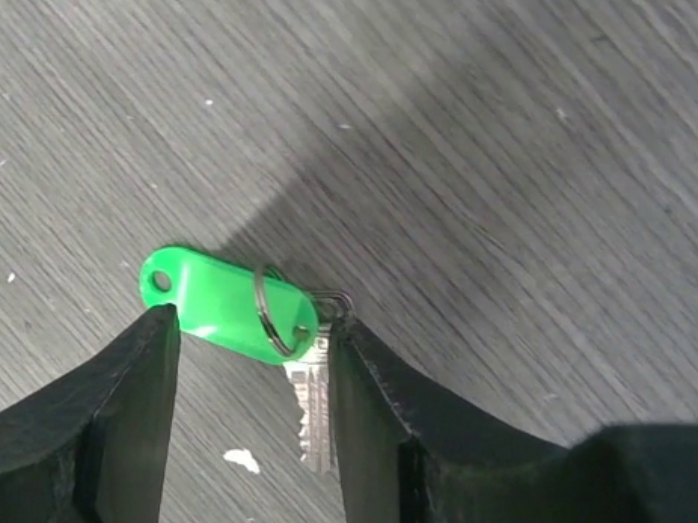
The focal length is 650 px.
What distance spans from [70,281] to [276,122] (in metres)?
0.073

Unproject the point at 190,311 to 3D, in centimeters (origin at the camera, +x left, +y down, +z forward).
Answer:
(4.0, 1.3, 16.1)

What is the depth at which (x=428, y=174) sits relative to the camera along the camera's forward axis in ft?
0.493

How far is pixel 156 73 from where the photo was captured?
15.1 cm

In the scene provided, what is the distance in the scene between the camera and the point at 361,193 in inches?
6.04

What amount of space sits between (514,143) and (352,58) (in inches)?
1.57

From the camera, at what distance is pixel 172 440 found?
18.2 cm

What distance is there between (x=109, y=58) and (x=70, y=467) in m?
0.116

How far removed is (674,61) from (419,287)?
0.228 feet

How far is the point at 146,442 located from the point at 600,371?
10.5 centimetres

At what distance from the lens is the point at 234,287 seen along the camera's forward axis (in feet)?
0.521

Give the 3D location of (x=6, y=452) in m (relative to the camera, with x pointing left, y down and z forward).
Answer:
(0.036, 0.020, 0.065)

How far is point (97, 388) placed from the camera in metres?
0.092

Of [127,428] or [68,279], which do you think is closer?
[127,428]

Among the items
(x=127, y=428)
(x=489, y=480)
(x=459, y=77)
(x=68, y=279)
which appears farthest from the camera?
(x=68, y=279)

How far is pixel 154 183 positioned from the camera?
159 mm

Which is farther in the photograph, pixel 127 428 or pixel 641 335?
pixel 641 335

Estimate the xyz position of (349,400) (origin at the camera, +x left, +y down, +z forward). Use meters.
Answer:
(0.000, 0.024, 0.113)

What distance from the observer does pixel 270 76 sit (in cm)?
14.8

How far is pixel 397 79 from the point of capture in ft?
0.475

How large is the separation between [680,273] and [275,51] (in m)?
0.101

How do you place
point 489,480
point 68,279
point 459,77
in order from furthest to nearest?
point 68,279, point 459,77, point 489,480

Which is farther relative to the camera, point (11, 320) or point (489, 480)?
point (11, 320)
